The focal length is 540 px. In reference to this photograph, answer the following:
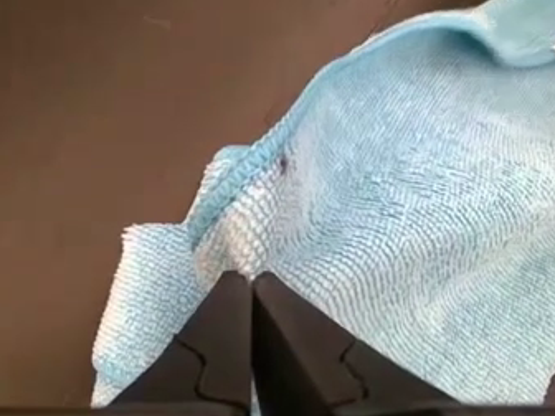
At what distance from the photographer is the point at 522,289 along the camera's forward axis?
18.2 cm

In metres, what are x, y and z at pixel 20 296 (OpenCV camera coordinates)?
(-0.092, 0.032, 0.182)

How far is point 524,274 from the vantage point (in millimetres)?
181

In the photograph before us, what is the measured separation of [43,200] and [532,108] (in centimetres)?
17.8

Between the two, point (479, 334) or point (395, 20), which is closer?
point (479, 334)

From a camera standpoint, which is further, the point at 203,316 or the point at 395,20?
the point at 395,20

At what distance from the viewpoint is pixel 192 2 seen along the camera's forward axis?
0.221m

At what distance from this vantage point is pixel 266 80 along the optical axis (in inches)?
8.73

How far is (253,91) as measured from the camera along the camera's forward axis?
21.9 centimetres

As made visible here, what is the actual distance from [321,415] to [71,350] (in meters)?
0.145

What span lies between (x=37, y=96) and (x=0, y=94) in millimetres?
14

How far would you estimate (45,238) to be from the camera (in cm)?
18.8

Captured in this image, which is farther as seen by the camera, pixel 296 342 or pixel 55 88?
pixel 55 88

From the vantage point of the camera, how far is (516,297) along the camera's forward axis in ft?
0.594

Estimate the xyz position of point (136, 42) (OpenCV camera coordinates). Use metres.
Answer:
(-0.058, -0.068, 0.212)

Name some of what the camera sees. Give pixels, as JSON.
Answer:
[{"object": "towel", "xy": [237, 241]}]

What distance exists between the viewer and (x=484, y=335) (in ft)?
0.582

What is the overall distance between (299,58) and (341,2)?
0.034 meters
